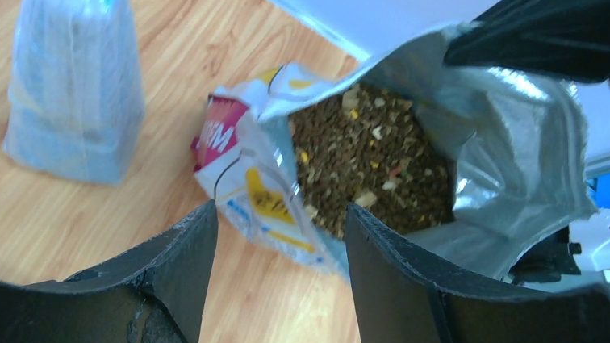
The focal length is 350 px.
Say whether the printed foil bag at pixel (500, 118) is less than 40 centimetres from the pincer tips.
yes
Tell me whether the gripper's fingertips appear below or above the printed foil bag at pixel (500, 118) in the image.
below
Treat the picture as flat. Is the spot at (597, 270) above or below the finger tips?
below
